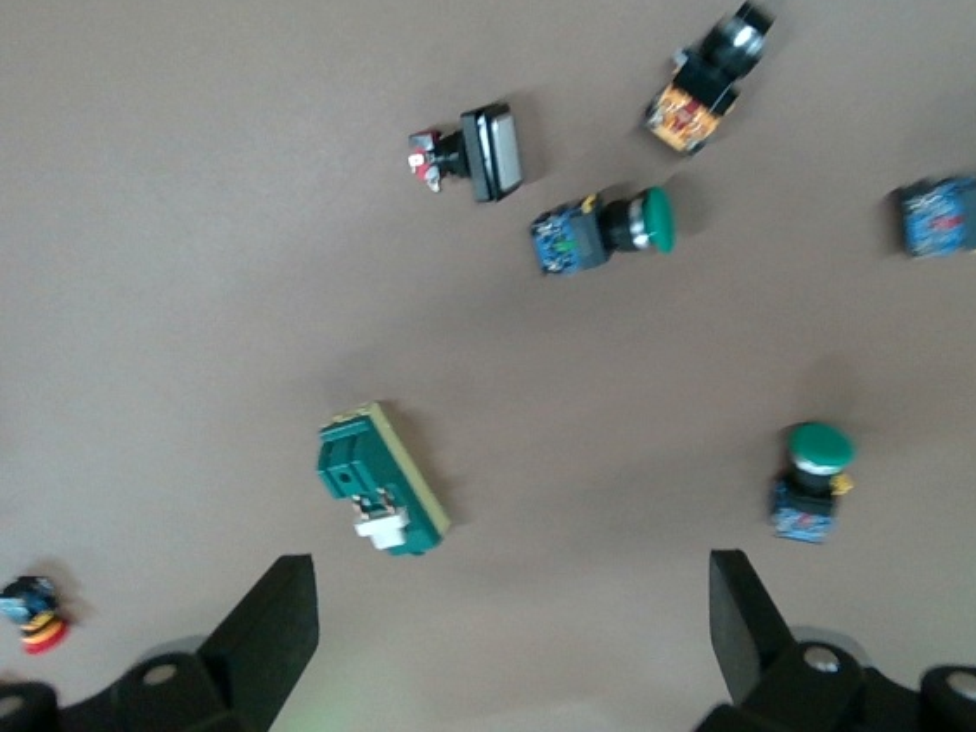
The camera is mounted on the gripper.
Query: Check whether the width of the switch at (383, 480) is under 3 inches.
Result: Yes
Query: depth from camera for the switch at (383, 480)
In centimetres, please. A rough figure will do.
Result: 48 centimetres
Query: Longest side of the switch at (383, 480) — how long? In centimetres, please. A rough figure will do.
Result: 12 centimetres
